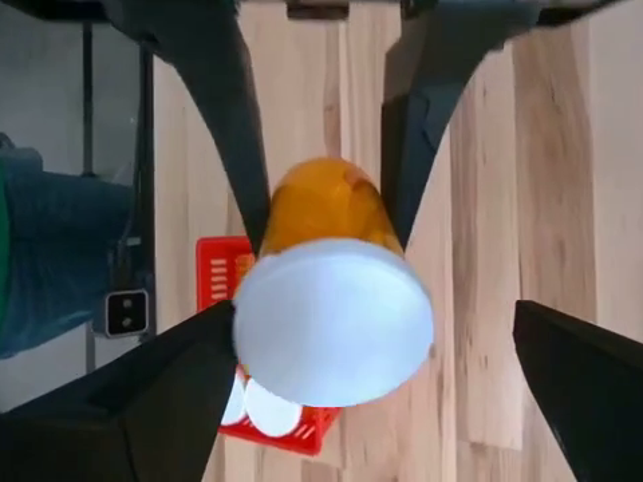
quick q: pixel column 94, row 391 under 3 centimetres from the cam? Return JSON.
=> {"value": false}
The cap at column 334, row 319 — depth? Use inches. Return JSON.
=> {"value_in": 3.7}
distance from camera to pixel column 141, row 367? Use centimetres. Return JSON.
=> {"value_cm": 7.1}
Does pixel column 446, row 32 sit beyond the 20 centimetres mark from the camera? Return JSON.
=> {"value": false}
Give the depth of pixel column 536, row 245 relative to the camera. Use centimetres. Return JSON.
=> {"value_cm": 27.5}
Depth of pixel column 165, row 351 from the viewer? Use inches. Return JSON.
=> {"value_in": 3.0}
